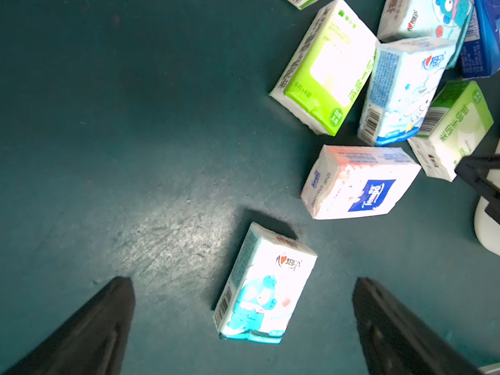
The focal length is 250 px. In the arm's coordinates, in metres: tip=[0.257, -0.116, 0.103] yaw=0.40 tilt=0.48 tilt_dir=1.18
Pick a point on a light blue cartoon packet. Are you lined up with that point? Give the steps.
Light blue cartoon packet: pixel (274, 262)
Where the gripper would land: (201, 209)
Gap right in the picture: about 0.045 m
Gap up in the picture: about -0.032 m
Picture right, in the arm's axes = (cos(yaw), sin(yaw)) = (cos(0.40), sin(0.40)) = (0.921, 0.389)
Picture up, in the arm's axes = (-sin(yaw), cos(yaw)) = (-0.389, 0.921)
Move = gap right * picture right + gap up * picture up = 0.045 * (0.921, 0.389) + (-0.032) * (-0.389, 0.921) = (0.054, -0.012) m
Target = tip + move = (0.257, -0.116) + (0.054, -0.012) = (0.311, -0.128) m
Distance to move = sqrt(0.054^2 + (-0.012)^2) = 0.055 m
Lined up (within 0.02 m)? 0.055 >= 0.02, so no
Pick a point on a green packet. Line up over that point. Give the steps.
Green packet: pixel (324, 76)
Where the gripper would land: (201, 209)
Gap right in the picture: about 0.079 m
Gap up in the picture: about 0.086 m
Picture right, in the arm's axes = (cos(yaw), sin(yaw)) = (cos(0.40), sin(0.40)) = (0.921, 0.389)
Picture up, in the arm's axes = (-sin(yaw), cos(yaw)) = (-0.389, 0.921)
Move = gap right * picture right + gap up * picture up = 0.079 * (0.921, 0.389) + 0.086 * (-0.389, 0.921) = (0.039, 0.110) m
Target = tip + move = (0.257, -0.116) + (0.039, 0.110) = (0.296, -0.006) m
Distance to move = sqrt(0.039^2 + 0.110^2) = 0.117 m
Lined up already (within 0.02 m)? 0.117 >= 0.02, so no
